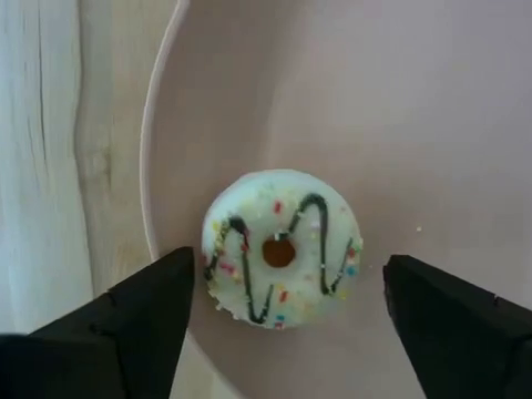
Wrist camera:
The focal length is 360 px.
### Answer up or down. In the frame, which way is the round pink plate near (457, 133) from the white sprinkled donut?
Up.

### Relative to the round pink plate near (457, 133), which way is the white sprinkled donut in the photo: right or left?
Left.

